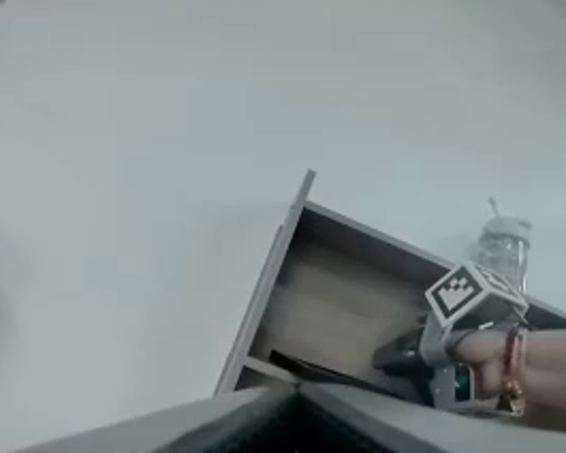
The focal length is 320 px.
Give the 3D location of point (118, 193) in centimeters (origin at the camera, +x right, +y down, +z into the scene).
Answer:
(-28.9, -5.8, 52.9)

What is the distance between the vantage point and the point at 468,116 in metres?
0.72

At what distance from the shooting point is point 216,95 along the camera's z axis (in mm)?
618

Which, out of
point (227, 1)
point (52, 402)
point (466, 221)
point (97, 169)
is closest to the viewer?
point (52, 402)

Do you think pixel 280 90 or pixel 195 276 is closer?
pixel 195 276

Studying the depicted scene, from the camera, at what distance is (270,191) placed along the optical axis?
57.3 centimetres

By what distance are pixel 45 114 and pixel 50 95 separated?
5.0cm

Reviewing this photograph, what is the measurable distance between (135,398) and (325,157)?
0.54 m

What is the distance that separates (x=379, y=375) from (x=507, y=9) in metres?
1.39

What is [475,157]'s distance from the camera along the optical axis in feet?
2.22

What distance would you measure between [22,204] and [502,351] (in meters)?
0.75

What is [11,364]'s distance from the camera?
1.360ft

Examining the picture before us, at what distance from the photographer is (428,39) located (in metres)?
0.78

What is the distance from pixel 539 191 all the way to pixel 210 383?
86.4cm

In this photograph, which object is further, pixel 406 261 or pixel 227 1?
pixel 227 1

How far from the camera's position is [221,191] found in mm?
559

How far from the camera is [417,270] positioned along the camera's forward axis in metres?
0.50

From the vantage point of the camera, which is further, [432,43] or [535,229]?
[432,43]

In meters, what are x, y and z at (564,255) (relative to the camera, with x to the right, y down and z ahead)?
(0.699, 0.074, 0.645)

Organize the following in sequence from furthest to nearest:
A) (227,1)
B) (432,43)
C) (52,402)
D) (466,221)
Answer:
(432,43)
(227,1)
(466,221)
(52,402)

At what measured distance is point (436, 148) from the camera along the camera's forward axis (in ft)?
2.18

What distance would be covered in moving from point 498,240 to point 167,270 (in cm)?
57.5

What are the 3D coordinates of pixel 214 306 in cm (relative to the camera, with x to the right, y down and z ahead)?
(-10.9, 12.8, 50.0)
